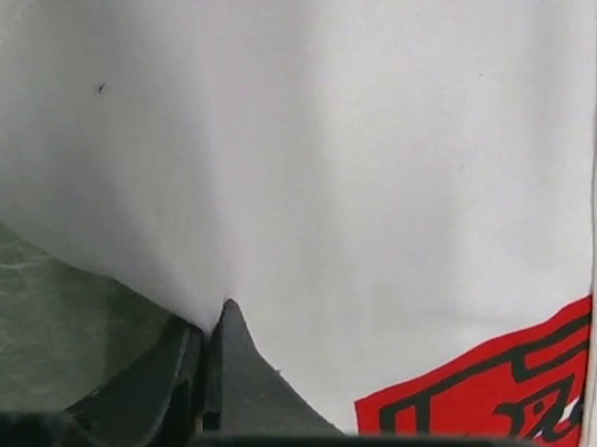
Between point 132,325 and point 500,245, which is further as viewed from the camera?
point 500,245

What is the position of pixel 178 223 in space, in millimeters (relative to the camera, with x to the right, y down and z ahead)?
(-34, 0, 171)

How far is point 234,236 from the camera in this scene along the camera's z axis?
18.4 cm

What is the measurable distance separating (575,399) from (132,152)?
262 millimetres

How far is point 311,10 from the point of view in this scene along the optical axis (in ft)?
0.528

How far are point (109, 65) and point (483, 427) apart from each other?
23.6 centimetres

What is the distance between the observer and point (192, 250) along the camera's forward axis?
0.177 meters

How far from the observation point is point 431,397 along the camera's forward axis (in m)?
0.262

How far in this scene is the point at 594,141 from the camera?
232mm

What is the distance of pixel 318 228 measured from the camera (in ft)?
0.638

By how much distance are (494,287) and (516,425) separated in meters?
0.097

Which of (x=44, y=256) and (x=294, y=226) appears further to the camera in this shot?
(x=294, y=226)

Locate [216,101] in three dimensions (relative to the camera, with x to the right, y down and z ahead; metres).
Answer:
(-0.022, -0.032, 0.162)

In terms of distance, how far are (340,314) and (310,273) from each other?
0.94 inches

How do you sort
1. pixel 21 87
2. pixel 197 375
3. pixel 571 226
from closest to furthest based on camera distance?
pixel 197 375, pixel 21 87, pixel 571 226

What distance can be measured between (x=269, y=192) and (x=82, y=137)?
0.186 feet

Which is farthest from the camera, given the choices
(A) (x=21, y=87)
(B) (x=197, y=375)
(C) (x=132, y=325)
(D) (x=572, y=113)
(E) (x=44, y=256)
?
(D) (x=572, y=113)

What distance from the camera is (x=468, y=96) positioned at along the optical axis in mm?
197

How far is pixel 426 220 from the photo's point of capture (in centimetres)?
21.4

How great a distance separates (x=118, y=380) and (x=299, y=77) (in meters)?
0.104

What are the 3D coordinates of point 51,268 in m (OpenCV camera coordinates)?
(-0.068, 0.012, 0.163)

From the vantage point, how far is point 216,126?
165mm

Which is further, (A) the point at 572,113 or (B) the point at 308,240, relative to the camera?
(A) the point at 572,113
